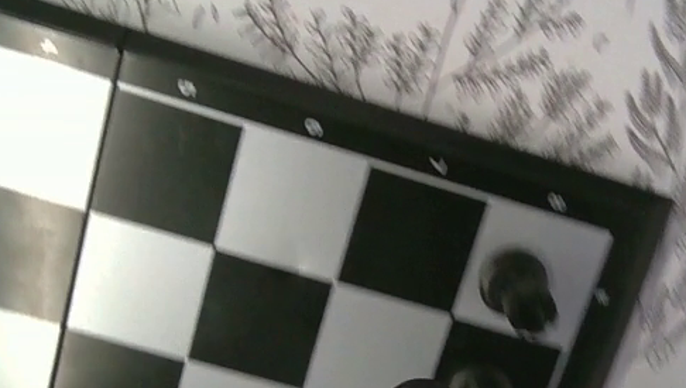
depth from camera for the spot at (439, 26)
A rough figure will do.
Approx. 6 inches
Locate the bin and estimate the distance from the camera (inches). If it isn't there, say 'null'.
null
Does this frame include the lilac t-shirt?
Nope
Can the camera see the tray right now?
Nope
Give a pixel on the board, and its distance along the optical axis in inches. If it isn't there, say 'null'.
(154, 219), 6 inches
